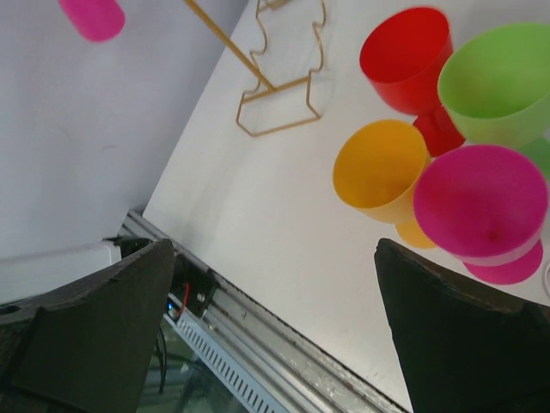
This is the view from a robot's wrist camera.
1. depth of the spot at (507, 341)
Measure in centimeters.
6.5 cm
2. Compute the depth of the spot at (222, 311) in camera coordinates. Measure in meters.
0.559 m
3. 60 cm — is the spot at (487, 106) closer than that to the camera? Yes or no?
Yes
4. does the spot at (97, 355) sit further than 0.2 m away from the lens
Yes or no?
No
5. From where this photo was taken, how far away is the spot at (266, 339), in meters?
0.490 m
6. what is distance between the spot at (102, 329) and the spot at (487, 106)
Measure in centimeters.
35.5 cm
